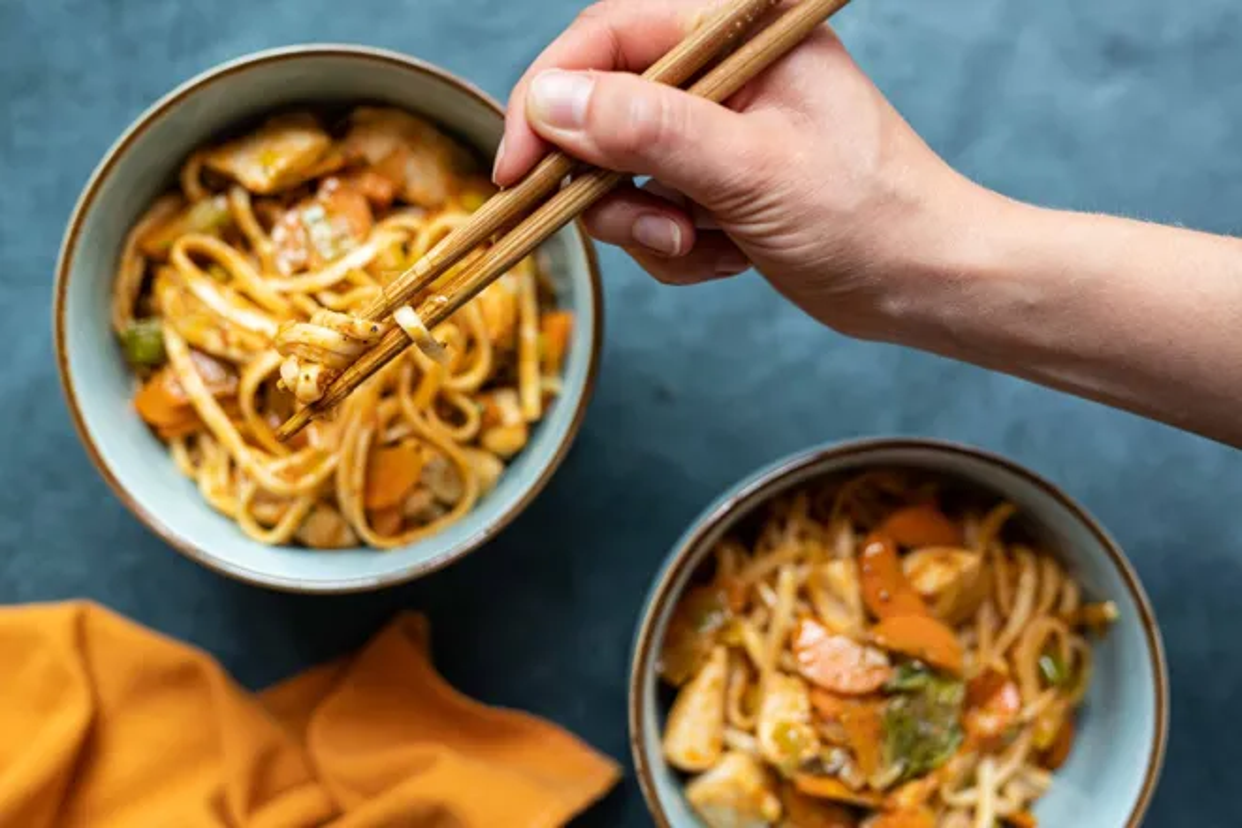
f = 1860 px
1. Which is nearer in depth, point (956,143) or point (676,115)? Reply in plain English.
Point (676,115) is closer.
2. the depth at the green vegetable piece at pixel (924,725)? Reply in plain English.
It's roughly 56.9 centimeters from the lens.
3. Depth of the chicken piece at pixel (407,155) from the viewer? Reply in plain English.
Close to 56.1 centimeters.
4. What is the depth separation between point (1058,292) and point (923,503), the farther of the two? Reply in plain English.
My estimate is 9.0 centimeters.
5. Guess how far the ceramic bowl at pixel (113,381) is from the lens. Reply in plain English.
It's about 55.1 centimeters away.
6. Where along the depth axis is the sliced carrot at pixel (838,661), counting from the camera? Reply in plain English.
Maybe 57.0 centimeters.
7. Using depth, how far is the sliced carrot at pixel (838,661) from the chicken piece at pixel (407,155)? Reply in plain English.
About 20.2 centimeters, straight-line.
